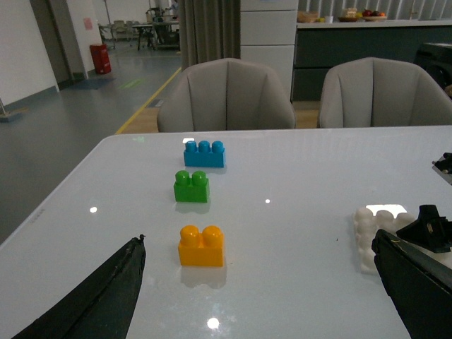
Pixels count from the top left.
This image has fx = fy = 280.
In this camera frame, is the block near [200, 248] above or below where the gripper is pointing, i.e. should it move up or down? Answer in a sentence. -> From the wrist cam's viewpoint, getting the tool on the block near [200, 248] means going down.
Estimate how much forward motion is left before the fingertips draw even with the block near [200, 248]. (in m) No need to be exact. Answer in a sentence. -> Looking down the gripper's axis, the fingertips are behind the block near [200, 248] by 0.22m.
Which way, and how far, should the hand shift sideways to be centered on the block near [200, 248]? (in m) No need to be exact. Answer in a sentence. -> In the left-right direction, the block near [200, 248] is displaced from the claw by 0.05m left.
